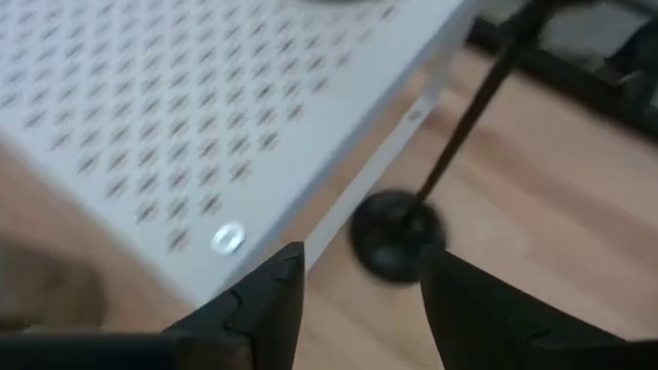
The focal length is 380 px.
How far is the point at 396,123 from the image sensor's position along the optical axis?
0.998ft

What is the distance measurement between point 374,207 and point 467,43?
17.9cm

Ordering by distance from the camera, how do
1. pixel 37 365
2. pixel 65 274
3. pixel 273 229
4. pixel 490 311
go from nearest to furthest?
pixel 37 365 → pixel 490 311 → pixel 273 229 → pixel 65 274

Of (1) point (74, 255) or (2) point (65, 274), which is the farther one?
(1) point (74, 255)

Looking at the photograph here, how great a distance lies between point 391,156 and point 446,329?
0.217 metres

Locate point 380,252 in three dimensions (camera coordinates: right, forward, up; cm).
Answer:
(3.5, 25.8, -4.6)

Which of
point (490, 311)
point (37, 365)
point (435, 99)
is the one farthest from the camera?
point (435, 99)

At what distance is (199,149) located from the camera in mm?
142

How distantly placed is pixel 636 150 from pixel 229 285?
324 mm

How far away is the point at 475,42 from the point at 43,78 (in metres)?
0.315

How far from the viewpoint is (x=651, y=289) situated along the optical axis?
0.827 feet

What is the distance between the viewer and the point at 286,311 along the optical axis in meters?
0.080

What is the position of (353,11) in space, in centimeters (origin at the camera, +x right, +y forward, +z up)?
(1.1, 17.0, 7.7)

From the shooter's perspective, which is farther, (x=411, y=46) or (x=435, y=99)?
(x=435, y=99)

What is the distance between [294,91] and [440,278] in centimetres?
9.8

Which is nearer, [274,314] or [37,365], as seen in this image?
[37,365]

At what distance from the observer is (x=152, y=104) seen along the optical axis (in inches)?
5.93

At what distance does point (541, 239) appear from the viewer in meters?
0.266

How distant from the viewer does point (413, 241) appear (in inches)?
10.26

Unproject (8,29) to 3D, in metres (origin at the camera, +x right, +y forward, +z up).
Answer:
(-0.140, 0.167, 0.068)

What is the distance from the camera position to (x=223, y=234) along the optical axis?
0.129 metres

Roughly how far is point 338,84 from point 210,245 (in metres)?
0.080

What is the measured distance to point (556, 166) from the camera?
0.288 metres
